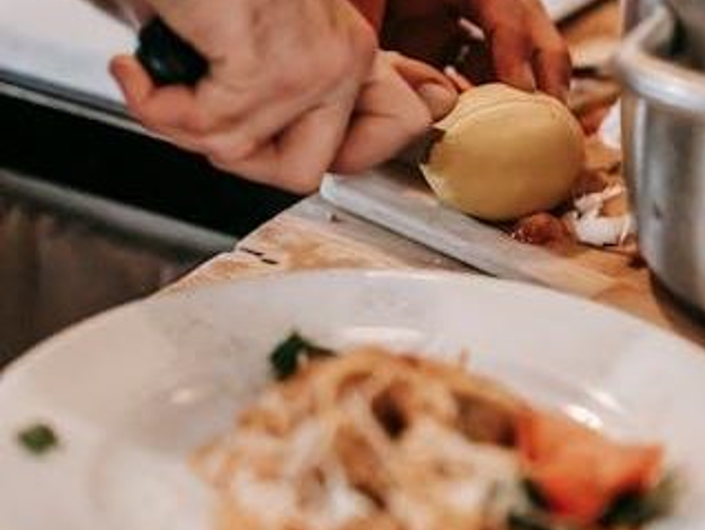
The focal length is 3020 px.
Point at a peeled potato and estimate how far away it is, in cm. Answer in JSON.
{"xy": [506, 154], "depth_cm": 124.5}
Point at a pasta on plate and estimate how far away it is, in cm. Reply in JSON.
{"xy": [417, 469], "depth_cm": 103.7}
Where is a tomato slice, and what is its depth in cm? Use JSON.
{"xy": [581, 466], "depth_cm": 104.8}
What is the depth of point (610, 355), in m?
1.128
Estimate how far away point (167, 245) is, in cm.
143.0
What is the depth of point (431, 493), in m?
1.029
